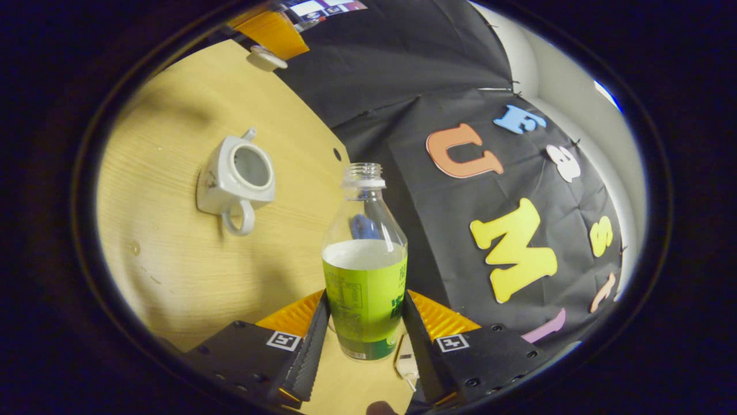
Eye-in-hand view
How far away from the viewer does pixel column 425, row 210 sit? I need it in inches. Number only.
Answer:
25.5
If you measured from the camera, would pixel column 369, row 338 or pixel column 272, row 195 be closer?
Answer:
pixel column 369, row 338
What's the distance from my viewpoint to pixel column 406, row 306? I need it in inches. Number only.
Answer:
4.7
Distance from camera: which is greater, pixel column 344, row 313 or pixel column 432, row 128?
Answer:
pixel column 432, row 128
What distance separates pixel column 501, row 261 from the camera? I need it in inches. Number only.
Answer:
19.8
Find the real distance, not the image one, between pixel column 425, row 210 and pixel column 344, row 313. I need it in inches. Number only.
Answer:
23.1
